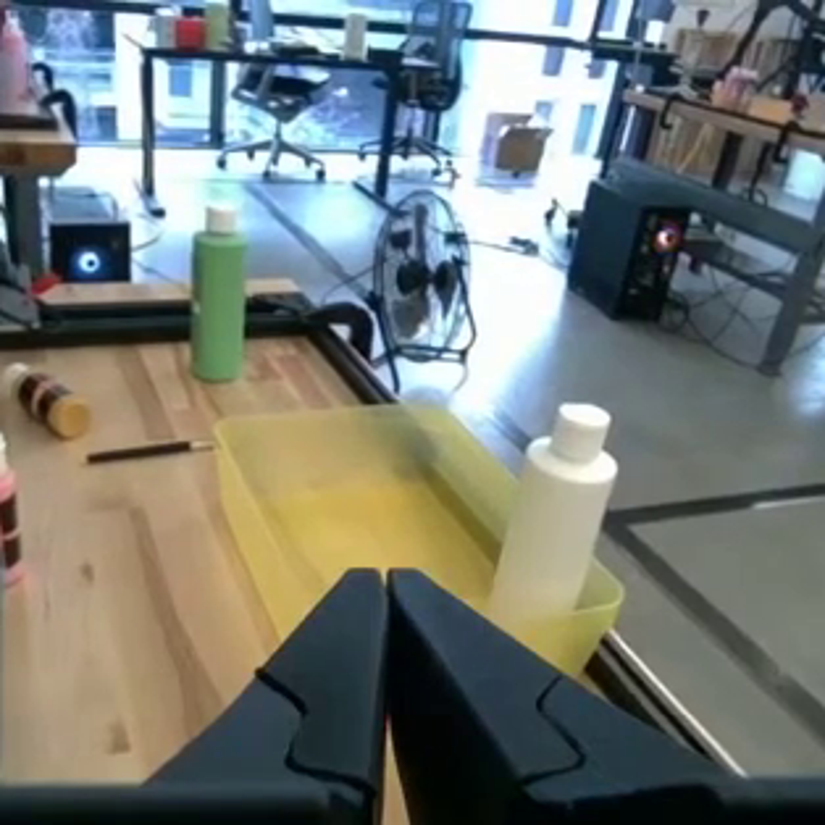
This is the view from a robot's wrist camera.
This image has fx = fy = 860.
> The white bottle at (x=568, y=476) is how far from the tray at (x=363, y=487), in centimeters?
Best guess: 24.8 cm.
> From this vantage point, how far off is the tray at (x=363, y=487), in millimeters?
Roughly 677 mm from the viewpoint.
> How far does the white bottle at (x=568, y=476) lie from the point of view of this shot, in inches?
Somewhere near 17.7 in.
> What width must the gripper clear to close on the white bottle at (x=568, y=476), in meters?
0.046 m or so.
